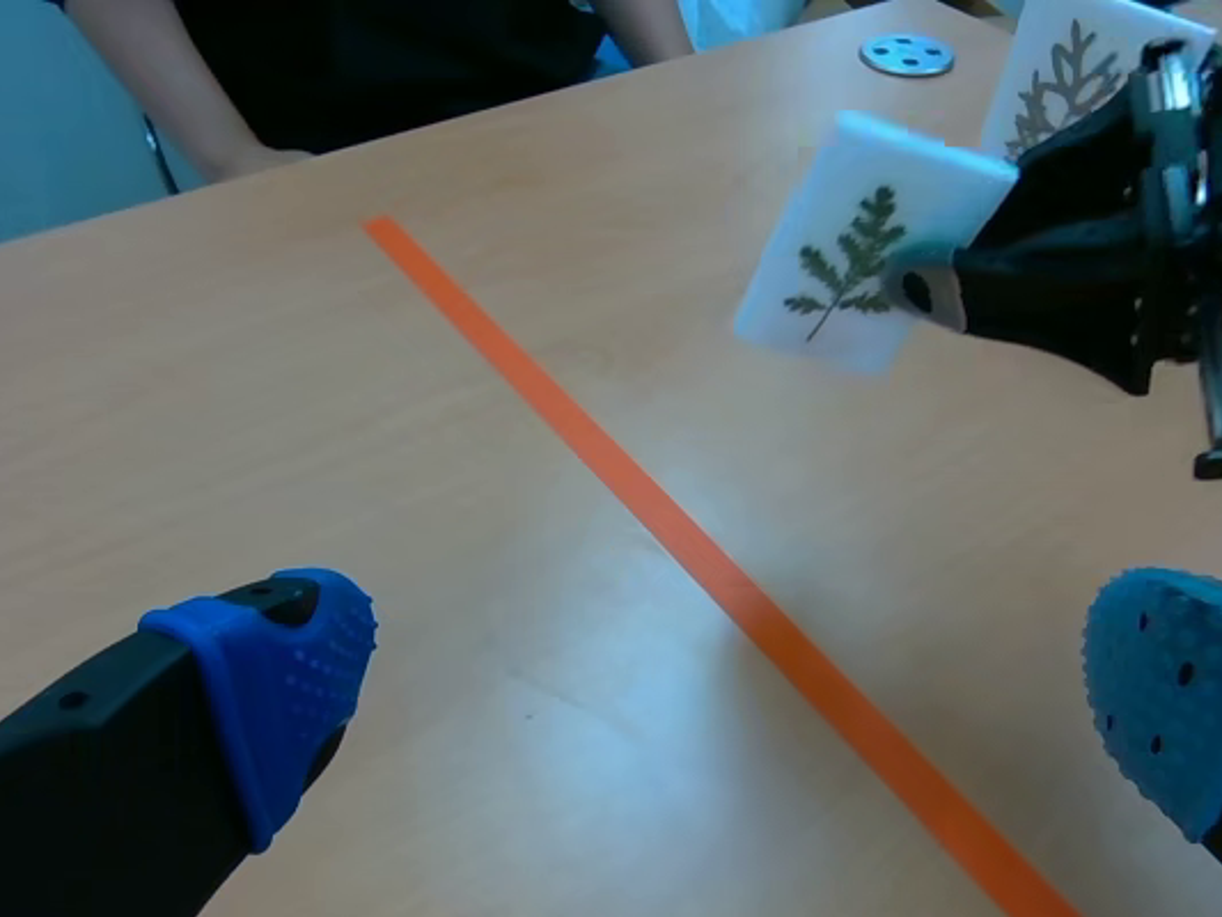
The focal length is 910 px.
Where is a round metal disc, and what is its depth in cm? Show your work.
Pixel: (904, 56)
Edge pixels: (860, 56), (954, 56)
Apparent size = 954 − 860 = 94 px
Physical size ≈ 8.0 cm
Depth = focal length × physical size / apparent size = 910 × 8.0 / 94 = 77.4 cm
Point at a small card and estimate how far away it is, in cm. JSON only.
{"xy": [888, 189], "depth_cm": 26.6}
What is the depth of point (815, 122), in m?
0.653
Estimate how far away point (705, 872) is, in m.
0.308
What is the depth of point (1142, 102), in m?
0.231
